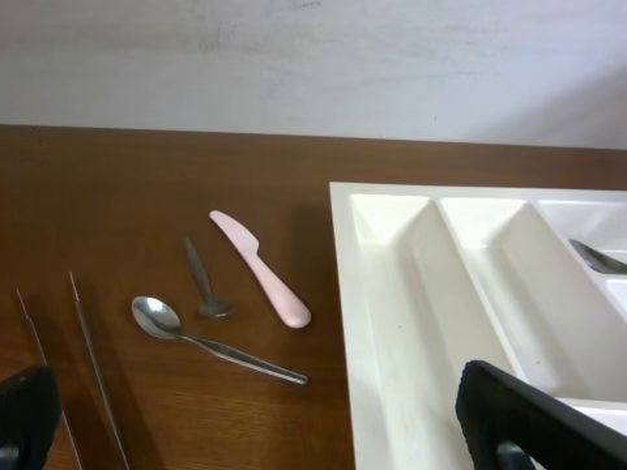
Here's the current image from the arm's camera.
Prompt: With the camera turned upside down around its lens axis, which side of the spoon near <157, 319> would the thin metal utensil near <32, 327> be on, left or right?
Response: Right

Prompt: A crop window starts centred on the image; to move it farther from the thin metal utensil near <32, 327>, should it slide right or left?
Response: Right

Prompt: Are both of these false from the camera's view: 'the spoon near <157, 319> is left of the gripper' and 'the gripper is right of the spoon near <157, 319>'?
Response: No

